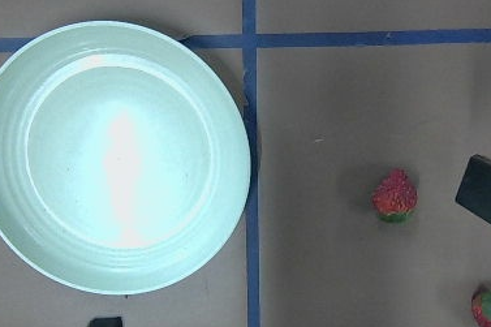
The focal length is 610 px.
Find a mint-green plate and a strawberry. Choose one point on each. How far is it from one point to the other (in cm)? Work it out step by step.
Mint-green plate: pixel (112, 151), depth ≈ 45.0 cm
Strawberry: pixel (396, 194), depth ≈ 44.2 cm
Gap in the image plane ≈ 21.0 cm
Depth gap = 45.0 − 44.2 = 0.8 cm
Total distance = √(gap in the image plane² + depth gap²) = √(21.0² + 0.8²) = 21.0 cm
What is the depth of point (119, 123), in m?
0.445
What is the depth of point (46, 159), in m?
0.449
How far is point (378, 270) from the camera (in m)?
0.481
